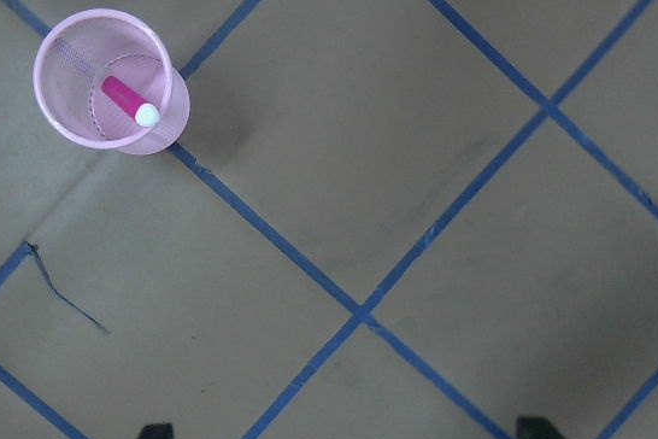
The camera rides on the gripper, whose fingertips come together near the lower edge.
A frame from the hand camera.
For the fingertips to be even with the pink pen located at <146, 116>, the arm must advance 203 mm.
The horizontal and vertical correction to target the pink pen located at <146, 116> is 110 mm left and 113 mm up.
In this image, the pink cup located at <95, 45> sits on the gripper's left.
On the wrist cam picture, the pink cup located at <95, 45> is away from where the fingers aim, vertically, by 169 mm up.
